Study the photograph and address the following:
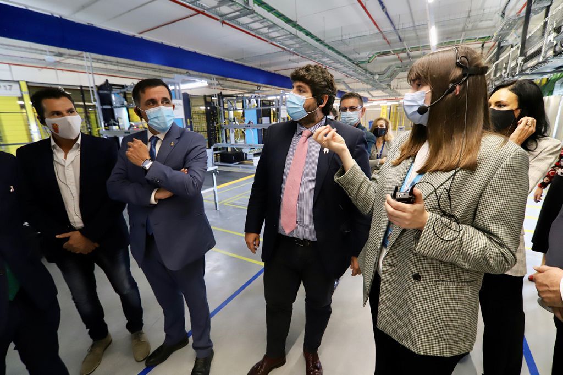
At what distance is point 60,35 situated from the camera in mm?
4465

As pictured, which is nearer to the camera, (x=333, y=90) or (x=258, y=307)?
(x=333, y=90)

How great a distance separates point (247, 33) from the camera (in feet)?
22.3

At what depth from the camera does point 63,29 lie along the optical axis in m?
4.50

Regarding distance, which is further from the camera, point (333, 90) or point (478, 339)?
point (478, 339)

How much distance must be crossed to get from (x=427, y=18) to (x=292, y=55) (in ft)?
15.0

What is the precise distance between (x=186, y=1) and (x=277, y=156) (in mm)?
3732

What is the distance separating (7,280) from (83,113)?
10.7 metres

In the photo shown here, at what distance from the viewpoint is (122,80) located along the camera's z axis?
10656mm

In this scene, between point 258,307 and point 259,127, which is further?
point 259,127

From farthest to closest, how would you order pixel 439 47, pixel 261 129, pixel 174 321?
pixel 261 129, pixel 439 47, pixel 174 321

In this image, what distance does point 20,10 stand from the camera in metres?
3.96

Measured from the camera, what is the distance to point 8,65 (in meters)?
7.57

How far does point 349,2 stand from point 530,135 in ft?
16.2

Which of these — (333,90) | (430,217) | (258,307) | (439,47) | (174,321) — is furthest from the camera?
(439,47)

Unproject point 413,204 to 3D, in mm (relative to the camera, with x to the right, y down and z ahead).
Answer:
(449, 56, 844)

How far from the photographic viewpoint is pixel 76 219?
1861mm

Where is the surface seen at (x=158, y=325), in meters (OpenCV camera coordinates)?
(-1.21, 1.34, 2.42)

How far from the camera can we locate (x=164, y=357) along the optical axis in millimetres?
2010

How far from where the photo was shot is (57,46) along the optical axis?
4.55 m

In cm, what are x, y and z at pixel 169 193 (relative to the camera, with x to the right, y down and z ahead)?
(-74, 4, 163)

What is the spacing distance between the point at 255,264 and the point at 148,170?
2.33 metres

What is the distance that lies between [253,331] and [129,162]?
1821 millimetres
